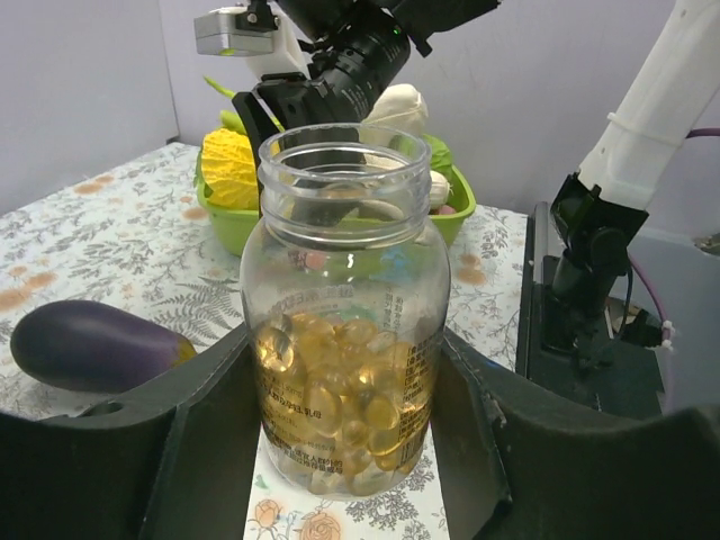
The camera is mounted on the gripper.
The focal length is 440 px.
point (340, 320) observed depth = 93 mm
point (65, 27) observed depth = 658 mm
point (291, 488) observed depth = 317 mm
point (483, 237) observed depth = 656 mm
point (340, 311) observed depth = 92 mm
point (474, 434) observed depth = 85 mm
